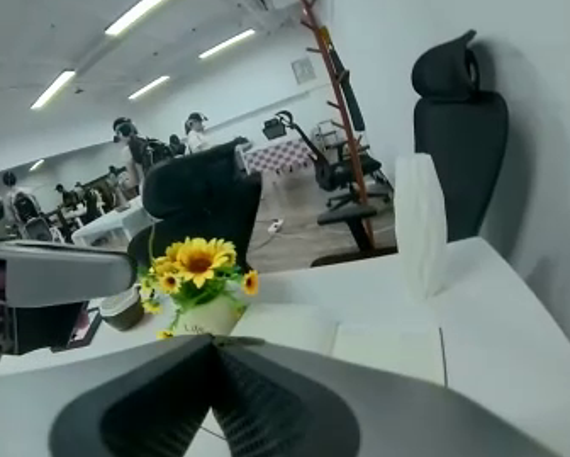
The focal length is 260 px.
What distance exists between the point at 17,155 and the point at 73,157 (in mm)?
1141

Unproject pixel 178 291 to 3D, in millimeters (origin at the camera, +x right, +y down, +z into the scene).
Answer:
(-156, 99, 361)

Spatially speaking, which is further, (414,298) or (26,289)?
(414,298)

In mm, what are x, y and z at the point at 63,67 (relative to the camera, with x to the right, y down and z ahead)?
(-3672, -2828, 2816)

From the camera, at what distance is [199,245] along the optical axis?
1.292ft

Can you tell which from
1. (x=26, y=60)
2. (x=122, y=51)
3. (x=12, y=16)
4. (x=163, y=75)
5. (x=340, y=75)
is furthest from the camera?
(x=163, y=75)

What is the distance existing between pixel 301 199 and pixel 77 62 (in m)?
4.508

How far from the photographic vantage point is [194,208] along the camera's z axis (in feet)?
2.070

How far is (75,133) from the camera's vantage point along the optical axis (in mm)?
3692

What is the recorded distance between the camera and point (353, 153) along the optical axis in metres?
1.262

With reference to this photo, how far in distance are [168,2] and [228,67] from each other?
1812 millimetres

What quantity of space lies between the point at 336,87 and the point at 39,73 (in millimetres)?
4965

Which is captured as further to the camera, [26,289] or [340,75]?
[340,75]

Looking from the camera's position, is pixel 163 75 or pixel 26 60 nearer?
pixel 26 60

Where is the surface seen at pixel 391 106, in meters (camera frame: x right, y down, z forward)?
(0.797, -0.851, 1.749)

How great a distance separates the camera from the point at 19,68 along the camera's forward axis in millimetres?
2148

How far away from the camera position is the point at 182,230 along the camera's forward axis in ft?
2.079

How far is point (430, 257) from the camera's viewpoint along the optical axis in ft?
1.168

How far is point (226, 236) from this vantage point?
81.2 centimetres

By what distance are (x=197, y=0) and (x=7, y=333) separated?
4.766 m

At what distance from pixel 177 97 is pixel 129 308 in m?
5.311

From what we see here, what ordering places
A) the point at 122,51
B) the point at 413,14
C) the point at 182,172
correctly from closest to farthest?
the point at 182,172
the point at 413,14
the point at 122,51

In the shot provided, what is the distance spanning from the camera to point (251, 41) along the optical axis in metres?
4.291
